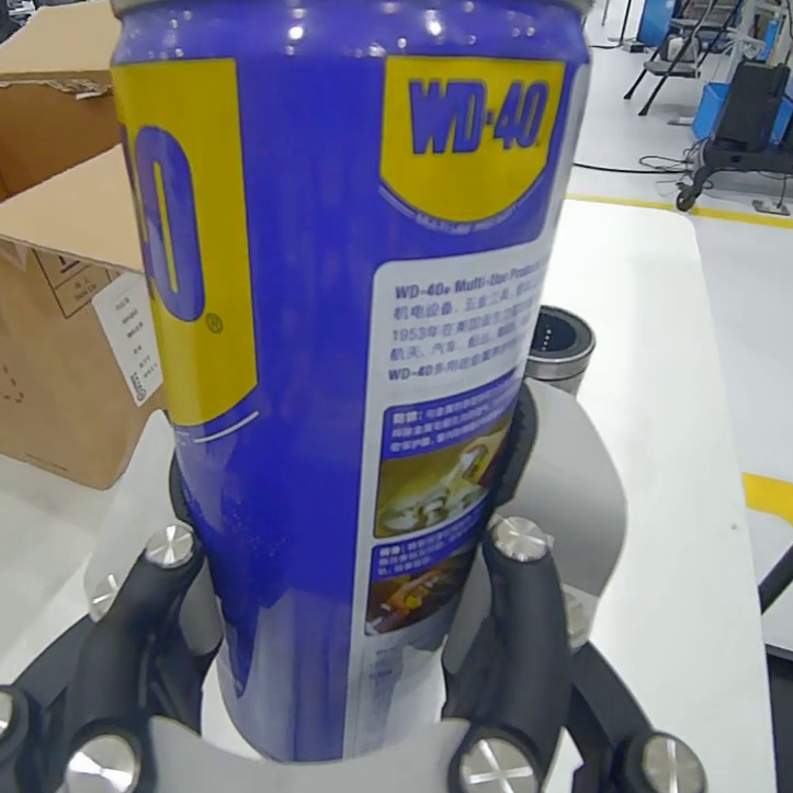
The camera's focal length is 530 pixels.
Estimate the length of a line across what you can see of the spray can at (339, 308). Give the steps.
Actual size ≈ 5.4 cm
Opposite edges: (153, 308), (537, 308)
Size in the image = 537 − 153 = 384 px
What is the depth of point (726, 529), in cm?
25.5
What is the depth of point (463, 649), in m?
0.087
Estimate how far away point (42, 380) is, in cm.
25.0
